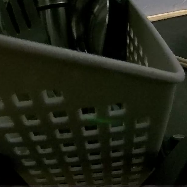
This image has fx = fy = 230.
How far is the utensil basket at (53,81) from where the picture was taken? Tell me briefly.
Answer:
The depth is 2.7 inches.
What is the distance between the utensil basket at (53,81) and point (173,17), measured point to point? Tell me briefly.
Answer:
I'd say 15.2 inches.
Give me the depth of point (109,146). Tell me briefly.
Answer:
The depth is 3.5 inches.
So is point (130,116) further from the camera than 1.8 inches, would you say?
Answer:
yes
Please give distance of point (35,120) from point (109,146). Tell me briefly.
Answer:
~1.2 inches
Of point (39,143) and point (173,17), which sits deeper in the scene? Tell me briefly.
Answer:
The more distant is point (173,17).
I want to know how far point (99,159) is from the camera. Tell me briefly.
Answer:
Somewhere near 3.7 inches.
